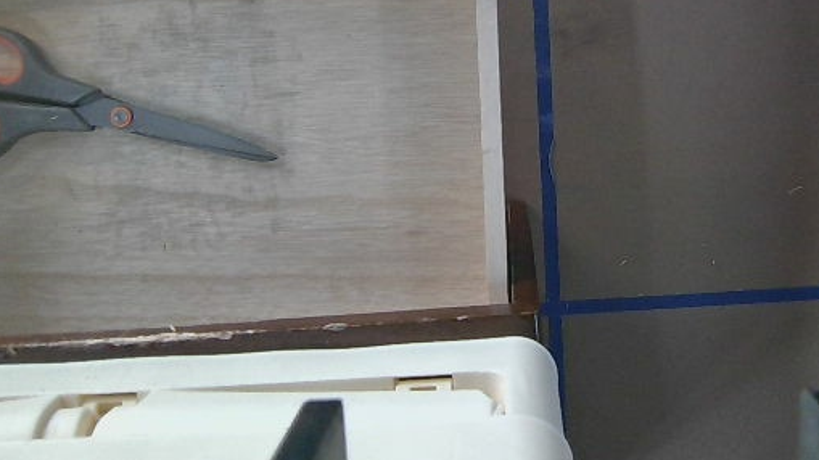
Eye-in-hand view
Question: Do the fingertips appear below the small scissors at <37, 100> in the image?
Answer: yes

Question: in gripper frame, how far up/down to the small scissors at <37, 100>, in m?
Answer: 0.055 m up

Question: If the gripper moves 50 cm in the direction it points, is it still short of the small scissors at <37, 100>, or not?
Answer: no

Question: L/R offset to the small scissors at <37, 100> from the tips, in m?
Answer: 0.252 m to the left

